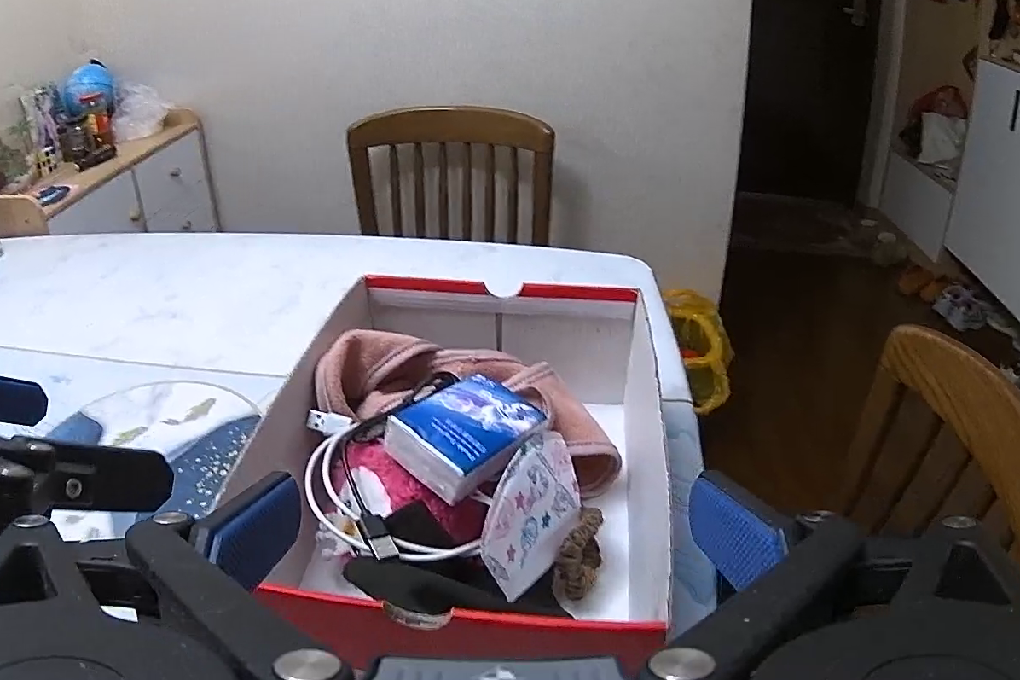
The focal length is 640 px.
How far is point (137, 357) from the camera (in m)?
0.564
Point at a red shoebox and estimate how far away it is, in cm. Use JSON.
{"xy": [458, 624], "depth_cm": 23.2}
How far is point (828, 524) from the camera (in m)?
0.085
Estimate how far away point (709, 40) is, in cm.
119.1
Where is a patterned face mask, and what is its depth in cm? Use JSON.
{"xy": [533, 520], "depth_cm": 31.5}
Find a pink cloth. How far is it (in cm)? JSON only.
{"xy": [382, 369], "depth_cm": 39.6}
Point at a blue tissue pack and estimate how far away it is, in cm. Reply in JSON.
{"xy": [466, 427], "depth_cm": 31.9}
